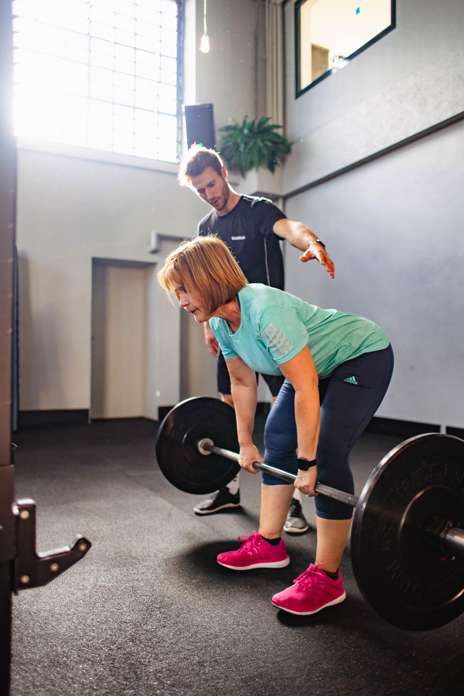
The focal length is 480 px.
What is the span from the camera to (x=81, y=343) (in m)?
4.62

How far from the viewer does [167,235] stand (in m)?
4.91

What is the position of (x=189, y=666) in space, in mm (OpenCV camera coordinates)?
(-84, 627, 938)

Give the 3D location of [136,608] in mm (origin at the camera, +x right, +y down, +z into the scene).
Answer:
(-234, 641, 1172)

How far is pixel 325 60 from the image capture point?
4758 millimetres

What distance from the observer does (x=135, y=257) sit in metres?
4.82

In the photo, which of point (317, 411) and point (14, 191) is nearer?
point (14, 191)

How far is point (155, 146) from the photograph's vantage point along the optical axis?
16.8ft

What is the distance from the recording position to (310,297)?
4949mm

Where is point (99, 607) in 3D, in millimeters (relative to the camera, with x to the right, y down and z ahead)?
(-327, 640, 1177)

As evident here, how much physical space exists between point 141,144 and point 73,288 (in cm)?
174

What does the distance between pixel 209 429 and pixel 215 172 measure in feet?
3.16

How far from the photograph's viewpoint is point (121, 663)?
947mm

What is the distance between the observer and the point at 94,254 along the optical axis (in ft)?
15.3

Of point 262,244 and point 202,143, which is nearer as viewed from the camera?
point 262,244

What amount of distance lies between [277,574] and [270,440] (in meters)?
0.39

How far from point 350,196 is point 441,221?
3.47ft

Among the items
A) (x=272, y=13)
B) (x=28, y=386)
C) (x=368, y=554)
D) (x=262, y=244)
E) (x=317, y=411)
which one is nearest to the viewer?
(x=368, y=554)

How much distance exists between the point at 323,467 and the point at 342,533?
17cm

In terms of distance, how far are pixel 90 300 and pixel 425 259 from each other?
9.96 ft

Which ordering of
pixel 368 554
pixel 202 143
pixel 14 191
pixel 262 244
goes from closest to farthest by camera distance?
1. pixel 14 191
2. pixel 368 554
3. pixel 262 244
4. pixel 202 143

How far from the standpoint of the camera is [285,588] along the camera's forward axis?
4.24ft

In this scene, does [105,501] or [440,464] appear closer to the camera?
[440,464]
